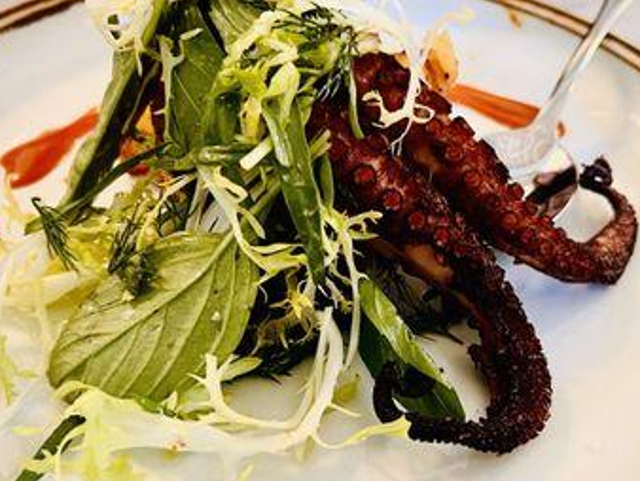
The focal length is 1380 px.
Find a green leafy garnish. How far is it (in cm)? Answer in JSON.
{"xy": [120, 105], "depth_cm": 39.7}
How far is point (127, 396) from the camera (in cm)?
36.3
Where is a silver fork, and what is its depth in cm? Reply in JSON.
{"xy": [550, 114], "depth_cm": 46.9}
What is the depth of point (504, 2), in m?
0.512
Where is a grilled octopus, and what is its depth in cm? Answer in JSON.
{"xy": [459, 243], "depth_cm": 37.1}
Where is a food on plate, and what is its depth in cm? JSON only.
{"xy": [250, 235], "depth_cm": 37.4}
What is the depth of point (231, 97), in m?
0.375
